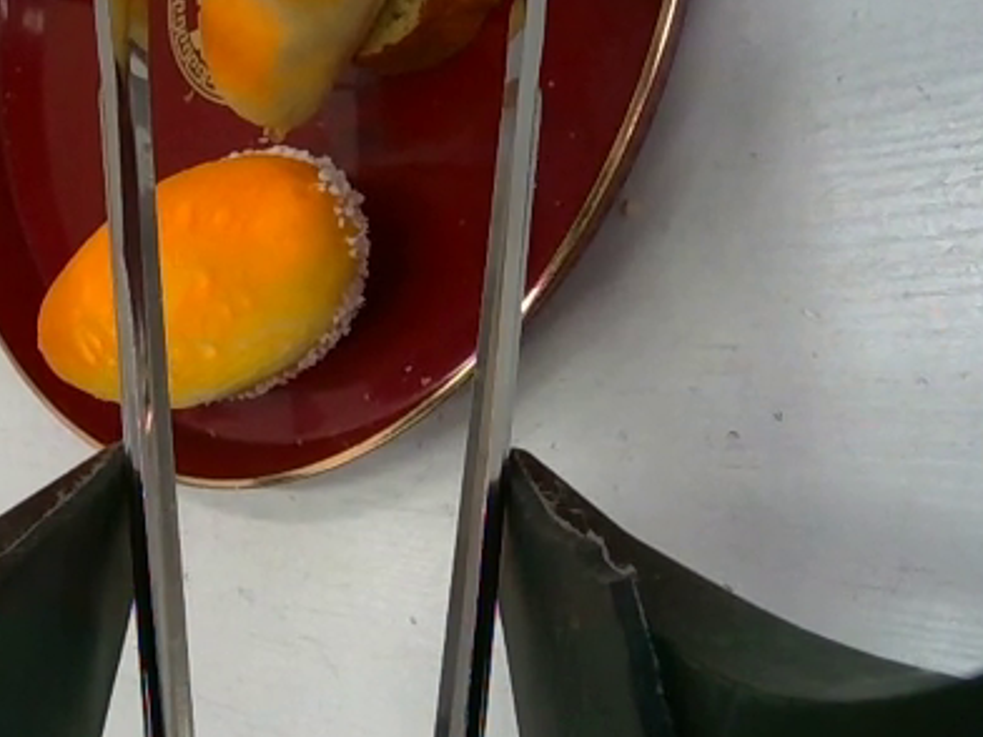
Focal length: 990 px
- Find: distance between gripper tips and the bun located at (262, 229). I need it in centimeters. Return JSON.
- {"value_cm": 10}
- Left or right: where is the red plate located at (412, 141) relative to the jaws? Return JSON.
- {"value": "right"}
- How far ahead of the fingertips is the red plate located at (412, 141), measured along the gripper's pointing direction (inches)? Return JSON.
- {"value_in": 5}
